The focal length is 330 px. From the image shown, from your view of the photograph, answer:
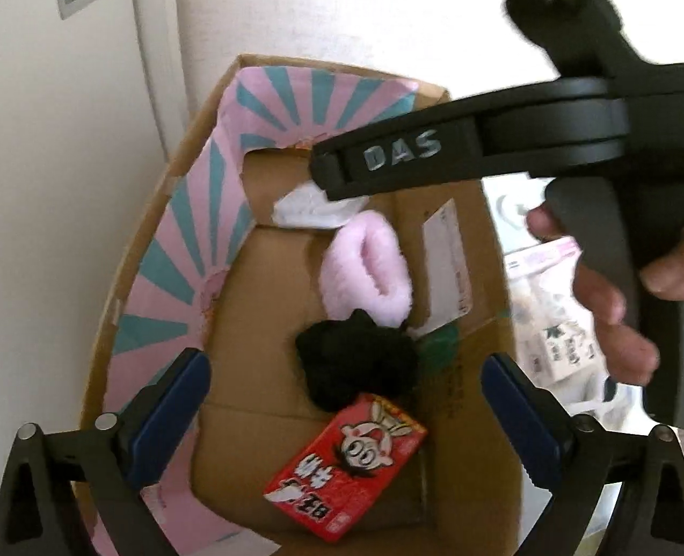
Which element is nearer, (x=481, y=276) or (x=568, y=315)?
(x=481, y=276)

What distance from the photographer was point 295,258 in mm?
243

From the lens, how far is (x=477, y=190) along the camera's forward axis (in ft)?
0.55

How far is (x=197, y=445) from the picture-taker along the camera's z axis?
17.0cm

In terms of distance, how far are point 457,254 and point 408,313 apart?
0.06m

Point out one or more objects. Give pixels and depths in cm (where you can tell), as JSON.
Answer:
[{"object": "cardboard box", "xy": [481, 318], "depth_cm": 15.6}, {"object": "red snack packet", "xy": [347, 473]}, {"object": "fluffy pink scrunchie", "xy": [365, 267]}]

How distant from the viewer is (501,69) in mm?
244

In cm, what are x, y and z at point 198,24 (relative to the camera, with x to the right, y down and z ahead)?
(-13.2, -23.2, 21.6)

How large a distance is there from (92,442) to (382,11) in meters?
0.31

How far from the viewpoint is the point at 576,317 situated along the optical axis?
0.831 ft

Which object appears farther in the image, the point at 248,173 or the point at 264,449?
the point at 248,173

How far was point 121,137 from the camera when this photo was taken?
21.8 cm

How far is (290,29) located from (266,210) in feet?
0.55

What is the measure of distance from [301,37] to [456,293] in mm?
248

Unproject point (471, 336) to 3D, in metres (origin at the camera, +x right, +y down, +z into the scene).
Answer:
(0.067, 0.030, 0.161)

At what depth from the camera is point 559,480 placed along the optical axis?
52mm

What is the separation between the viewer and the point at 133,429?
0.203 ft
